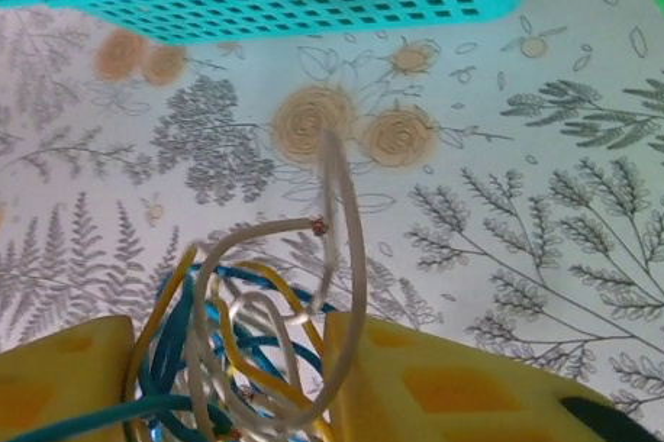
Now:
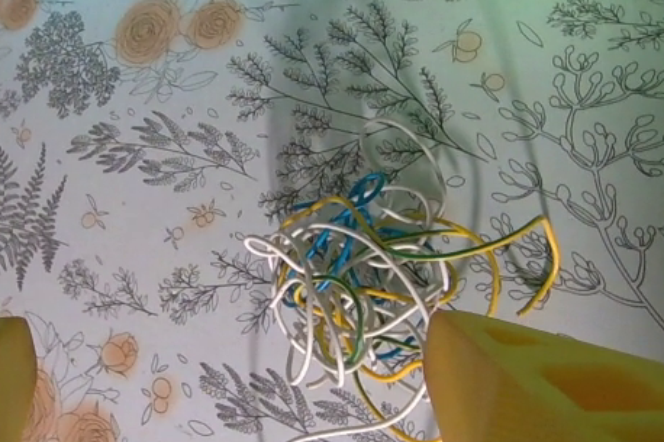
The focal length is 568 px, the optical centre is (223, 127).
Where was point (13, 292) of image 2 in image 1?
hidden
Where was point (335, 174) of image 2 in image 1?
hidden
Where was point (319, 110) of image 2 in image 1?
[530, 286]
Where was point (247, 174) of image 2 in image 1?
hidden
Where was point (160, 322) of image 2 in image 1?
out of view
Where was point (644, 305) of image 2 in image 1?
out of view
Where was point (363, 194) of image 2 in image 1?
hidden
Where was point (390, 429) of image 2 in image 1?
out of view
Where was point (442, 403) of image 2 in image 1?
on the gripper
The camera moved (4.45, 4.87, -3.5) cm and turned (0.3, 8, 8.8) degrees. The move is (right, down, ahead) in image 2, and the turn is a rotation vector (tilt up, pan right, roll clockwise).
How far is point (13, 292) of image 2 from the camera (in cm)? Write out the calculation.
Match in image 1: hidden, so can't triangulate
Depth by eye ≈ 28.5 cm
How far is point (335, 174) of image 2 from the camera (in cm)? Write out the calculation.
Match in image 1: hidden, so can't triangulate
Depth by eye ≈ 23.1 cm
